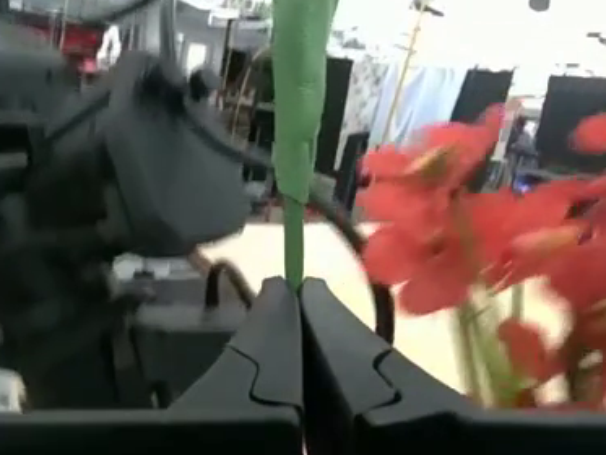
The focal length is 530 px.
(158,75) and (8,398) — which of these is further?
(8,398)

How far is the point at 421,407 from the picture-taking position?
0.06m

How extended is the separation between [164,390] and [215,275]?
5.6 centimetres

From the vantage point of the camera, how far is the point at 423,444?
0.05 meters

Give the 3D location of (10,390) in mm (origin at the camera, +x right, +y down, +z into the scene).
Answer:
(-233, 131, 397)

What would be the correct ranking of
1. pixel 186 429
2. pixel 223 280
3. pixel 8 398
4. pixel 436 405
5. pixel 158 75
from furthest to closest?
pixel 8 398
pixel 223 280
pixel 158 75
pixel 436 405
pixel 186 429

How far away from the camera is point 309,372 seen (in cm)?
8.5

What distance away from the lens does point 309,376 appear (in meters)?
0.09

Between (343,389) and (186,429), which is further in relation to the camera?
(343,389)

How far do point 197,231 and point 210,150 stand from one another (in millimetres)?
36

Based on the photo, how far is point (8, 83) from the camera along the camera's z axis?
0.683ft

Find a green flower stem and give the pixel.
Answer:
[296,238]

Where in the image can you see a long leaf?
(303, 34)

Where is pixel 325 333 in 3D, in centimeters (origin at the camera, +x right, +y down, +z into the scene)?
(0.3, 1.6, 8.1)

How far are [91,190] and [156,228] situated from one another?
0.03 m

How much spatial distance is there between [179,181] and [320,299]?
11.6cm

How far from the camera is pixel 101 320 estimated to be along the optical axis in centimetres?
22.3

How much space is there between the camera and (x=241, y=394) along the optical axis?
0.06 metres

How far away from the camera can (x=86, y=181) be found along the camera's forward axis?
19.6cm
